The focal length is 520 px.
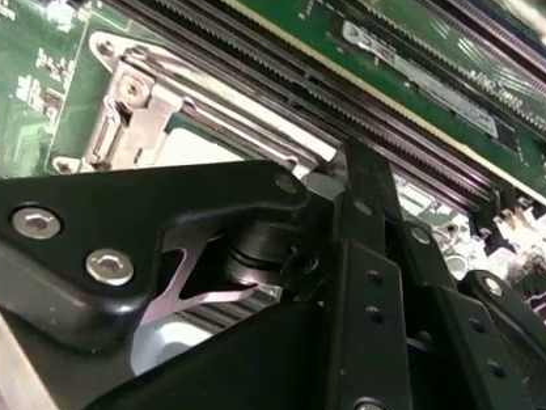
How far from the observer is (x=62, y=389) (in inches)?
2.69

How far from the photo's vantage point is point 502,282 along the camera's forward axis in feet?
0.392

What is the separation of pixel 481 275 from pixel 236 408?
0.075 meters

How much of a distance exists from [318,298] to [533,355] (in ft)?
0.148

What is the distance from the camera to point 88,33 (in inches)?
6.12

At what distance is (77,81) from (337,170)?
8.9 cm

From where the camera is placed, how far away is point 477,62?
136 millimetres

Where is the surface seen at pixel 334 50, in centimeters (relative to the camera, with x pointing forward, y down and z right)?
(11.3, -3.4, 1.4)

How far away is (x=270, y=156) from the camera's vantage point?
0.166m

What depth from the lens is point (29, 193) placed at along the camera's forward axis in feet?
0.262

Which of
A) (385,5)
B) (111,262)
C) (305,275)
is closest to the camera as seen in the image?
(111,262)

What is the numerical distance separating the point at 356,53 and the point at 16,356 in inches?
3.49

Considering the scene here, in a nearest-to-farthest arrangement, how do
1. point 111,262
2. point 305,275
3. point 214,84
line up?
1. point 111,262
2. point 305,275
3. point 214,84

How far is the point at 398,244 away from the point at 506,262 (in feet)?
0.297

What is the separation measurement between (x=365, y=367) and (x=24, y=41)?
0.146m

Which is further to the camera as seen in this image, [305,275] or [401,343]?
[305,275]

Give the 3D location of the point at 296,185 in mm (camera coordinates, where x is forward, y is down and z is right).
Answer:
(114, -4, 5)

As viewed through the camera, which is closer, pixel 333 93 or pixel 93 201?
pixel 93 201

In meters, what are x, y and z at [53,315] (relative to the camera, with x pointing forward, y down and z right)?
(0.072, 0.015, -0.029)

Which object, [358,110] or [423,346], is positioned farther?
[358,110]

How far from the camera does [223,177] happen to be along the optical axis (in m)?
0.105

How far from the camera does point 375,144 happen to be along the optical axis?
0.503 feet

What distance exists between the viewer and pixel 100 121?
6.73 inches
